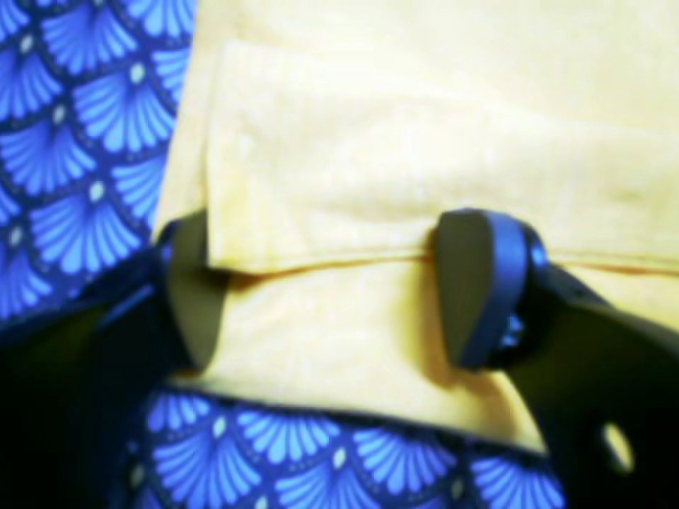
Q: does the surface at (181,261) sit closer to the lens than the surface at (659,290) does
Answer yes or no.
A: yes
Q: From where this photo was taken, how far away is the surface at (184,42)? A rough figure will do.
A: about 124 mm
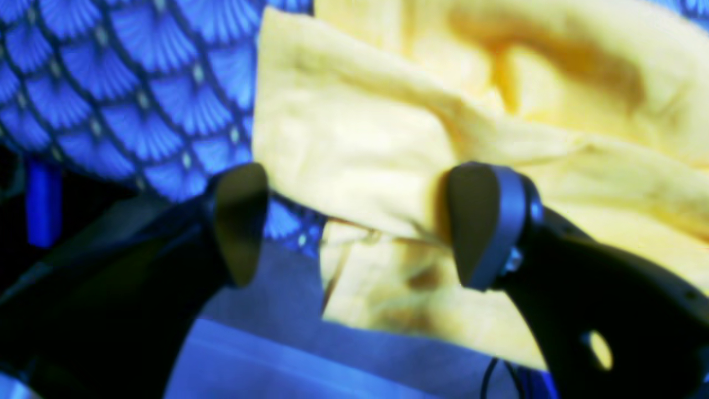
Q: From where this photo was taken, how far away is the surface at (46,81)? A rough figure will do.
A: about 124 mm
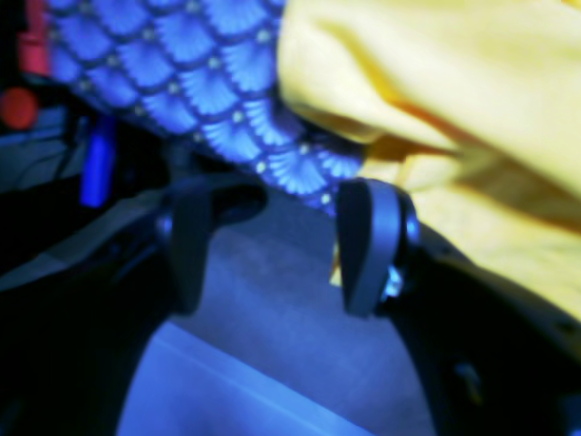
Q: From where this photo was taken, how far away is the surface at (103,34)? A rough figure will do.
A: about 174 mm
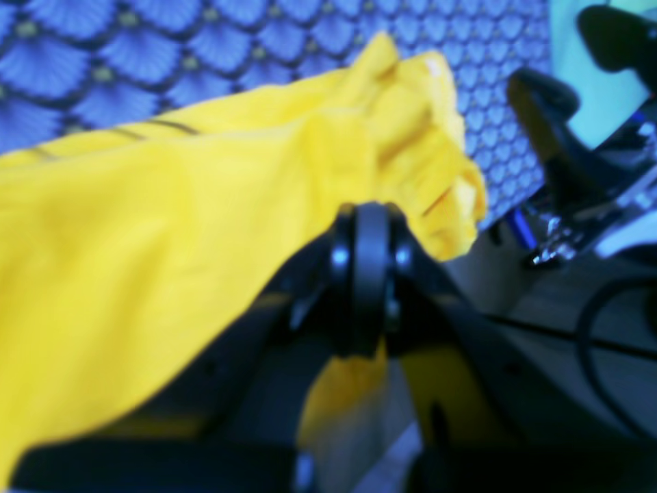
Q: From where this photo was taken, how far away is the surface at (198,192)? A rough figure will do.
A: about 162 mm
